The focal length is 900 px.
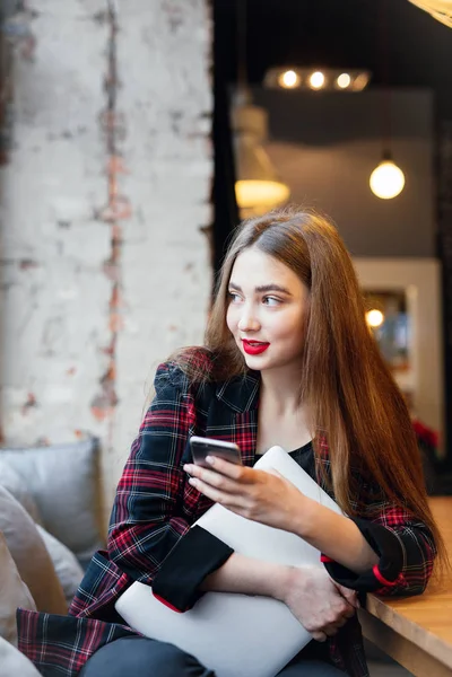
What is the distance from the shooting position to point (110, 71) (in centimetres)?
342

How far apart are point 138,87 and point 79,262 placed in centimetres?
71

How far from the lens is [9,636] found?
5.25 feet

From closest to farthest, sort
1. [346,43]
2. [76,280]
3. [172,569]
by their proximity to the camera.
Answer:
[172,569], [76,280], [346,43]

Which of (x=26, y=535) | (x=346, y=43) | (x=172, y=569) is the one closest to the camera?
(x=172, y=569)

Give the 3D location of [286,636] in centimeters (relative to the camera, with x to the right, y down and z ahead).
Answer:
(10, 49, 146)

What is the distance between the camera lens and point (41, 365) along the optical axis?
3379 mm

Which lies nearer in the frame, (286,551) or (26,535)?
(286,551)

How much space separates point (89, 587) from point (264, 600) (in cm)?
33

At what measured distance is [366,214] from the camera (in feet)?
19.1

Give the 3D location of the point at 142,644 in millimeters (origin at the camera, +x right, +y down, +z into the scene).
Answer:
(-132, 486, 1420)

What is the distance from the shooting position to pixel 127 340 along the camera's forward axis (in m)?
3.40

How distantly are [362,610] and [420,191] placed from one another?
4.69 metres

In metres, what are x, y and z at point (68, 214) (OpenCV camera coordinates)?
(-0.60, -0.47, 3.39)

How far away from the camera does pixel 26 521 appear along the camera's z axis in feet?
6.77

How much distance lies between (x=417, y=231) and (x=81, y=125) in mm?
3027

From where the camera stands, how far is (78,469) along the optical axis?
3107 mm

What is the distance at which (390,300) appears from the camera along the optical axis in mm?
5703

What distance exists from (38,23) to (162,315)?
121 cm

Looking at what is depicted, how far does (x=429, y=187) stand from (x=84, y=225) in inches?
125

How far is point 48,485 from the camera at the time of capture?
3.02m

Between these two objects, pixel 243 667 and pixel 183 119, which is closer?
pixel 243 667
